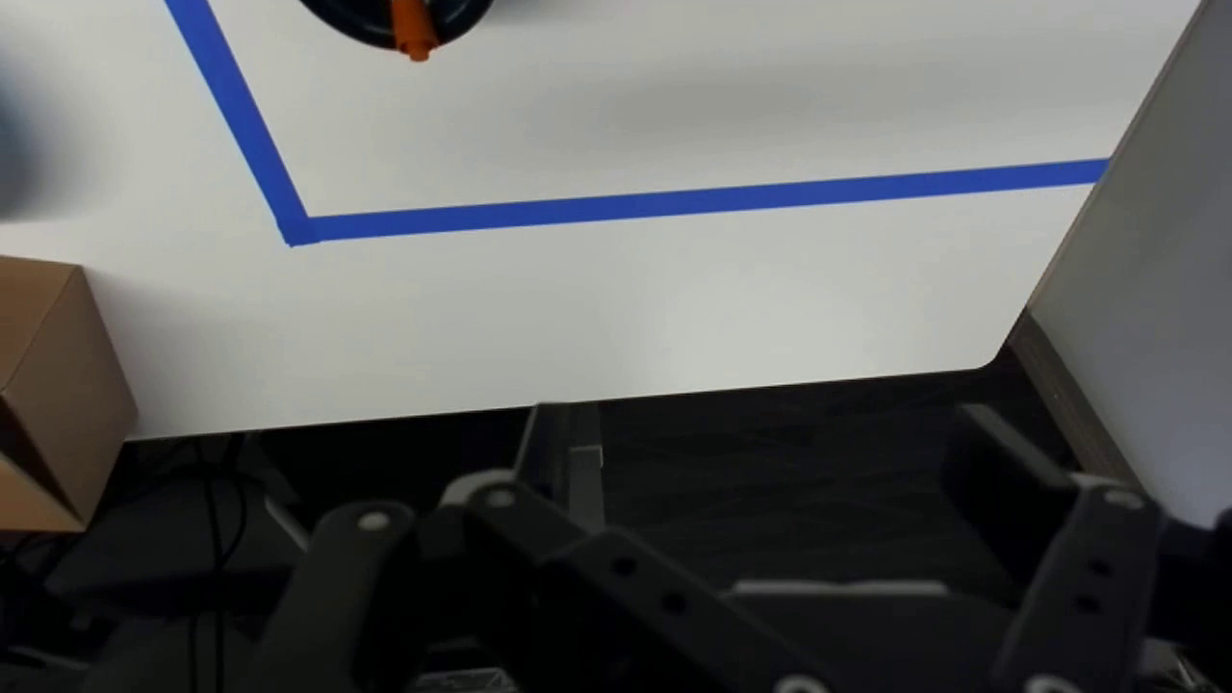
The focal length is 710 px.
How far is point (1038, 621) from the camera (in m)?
0.080
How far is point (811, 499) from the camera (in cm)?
193.9
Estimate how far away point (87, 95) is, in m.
0.439
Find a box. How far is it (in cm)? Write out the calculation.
Position in the image: (65, 397)
Endpoints: (67, 265), (67, 530)
Size in the image = 530 - 265 = 265 px
Actual size ≈ 21.5 cm
Depth = focal length × actual size / size in the image = 710 × 21.5 / 265 = 57.6 cm
